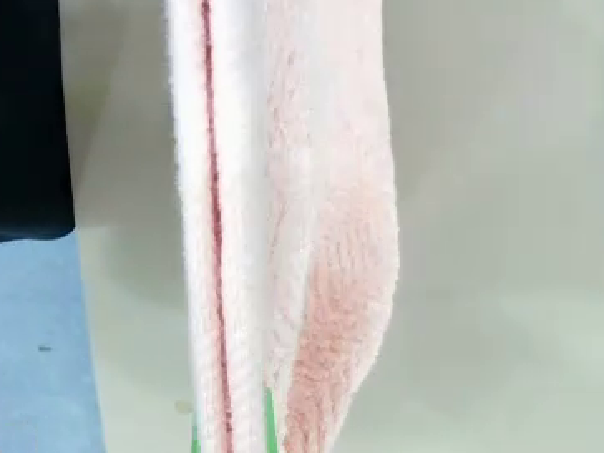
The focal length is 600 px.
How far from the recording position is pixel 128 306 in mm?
588

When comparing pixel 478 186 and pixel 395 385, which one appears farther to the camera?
pixel 395 385

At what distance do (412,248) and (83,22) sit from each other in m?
0.377

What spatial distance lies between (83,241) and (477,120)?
0.395 meters

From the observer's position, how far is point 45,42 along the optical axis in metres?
0.526

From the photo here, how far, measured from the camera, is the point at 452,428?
558 millimetres

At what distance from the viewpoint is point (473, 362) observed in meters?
0.540

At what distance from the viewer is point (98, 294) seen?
592mm

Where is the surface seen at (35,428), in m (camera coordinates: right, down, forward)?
(-0.856, 0.654, 1.740)

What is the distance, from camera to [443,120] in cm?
50.3

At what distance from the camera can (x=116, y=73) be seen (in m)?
0.542

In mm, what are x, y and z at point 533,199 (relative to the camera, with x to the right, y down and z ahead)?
(203, -25, 503)

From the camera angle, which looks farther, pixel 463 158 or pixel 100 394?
pixel 100 394

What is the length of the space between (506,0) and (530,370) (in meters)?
0.334

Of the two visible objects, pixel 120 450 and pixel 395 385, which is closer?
pixel 395 385

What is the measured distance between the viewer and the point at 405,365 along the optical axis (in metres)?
0.552

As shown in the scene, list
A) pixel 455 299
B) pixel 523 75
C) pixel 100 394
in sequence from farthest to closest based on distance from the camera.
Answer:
pixel 100 394
pixel 455 299
pixel 523 75

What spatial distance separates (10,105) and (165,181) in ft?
0.529

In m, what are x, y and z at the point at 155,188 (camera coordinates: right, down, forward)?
(-0.138, -0.037, 0.558)

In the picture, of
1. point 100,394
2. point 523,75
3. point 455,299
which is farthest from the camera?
point 100,394

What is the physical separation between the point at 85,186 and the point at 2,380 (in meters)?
1.473

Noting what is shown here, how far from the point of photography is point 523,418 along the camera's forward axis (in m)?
0.544

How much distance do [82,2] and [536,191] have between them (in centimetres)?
45.7
